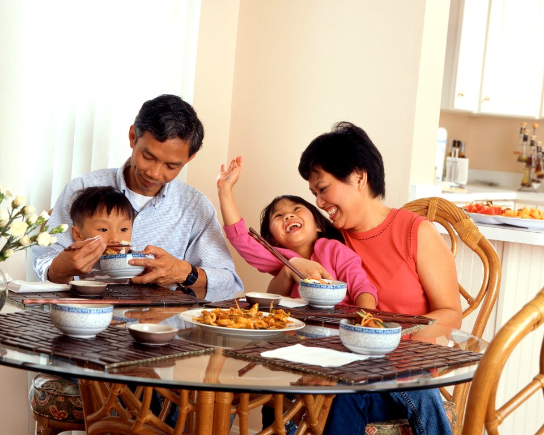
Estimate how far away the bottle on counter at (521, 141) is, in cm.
536.7
